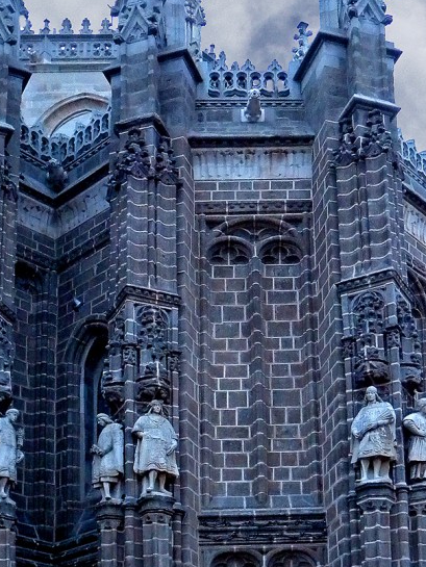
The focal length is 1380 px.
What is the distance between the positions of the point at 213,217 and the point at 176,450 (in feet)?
18.4

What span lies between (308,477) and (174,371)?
3.53 meters

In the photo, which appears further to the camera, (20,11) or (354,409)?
(20,11)

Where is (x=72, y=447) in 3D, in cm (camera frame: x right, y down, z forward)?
(-305, 356, 2983)

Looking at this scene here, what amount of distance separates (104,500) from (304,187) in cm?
838

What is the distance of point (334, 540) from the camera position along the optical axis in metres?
26.4

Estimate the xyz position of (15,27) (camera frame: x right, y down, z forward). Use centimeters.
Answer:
(-426, -551, 3037)

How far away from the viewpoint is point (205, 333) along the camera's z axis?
28558 mm

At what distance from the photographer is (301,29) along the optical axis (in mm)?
32590

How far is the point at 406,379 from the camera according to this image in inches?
1040

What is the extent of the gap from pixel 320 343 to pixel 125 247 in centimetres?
444

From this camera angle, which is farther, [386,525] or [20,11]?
[20,11]

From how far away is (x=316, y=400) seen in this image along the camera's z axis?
28.0m

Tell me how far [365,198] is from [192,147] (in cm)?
411

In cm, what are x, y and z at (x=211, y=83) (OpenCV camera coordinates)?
(-2, -434, 3047)

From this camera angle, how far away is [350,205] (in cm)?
2808

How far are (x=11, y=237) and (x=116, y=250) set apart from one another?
7.59 feet

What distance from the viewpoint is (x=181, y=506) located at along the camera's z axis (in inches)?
1022

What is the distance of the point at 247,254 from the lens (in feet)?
96.5

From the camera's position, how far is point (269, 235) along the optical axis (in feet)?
97.0
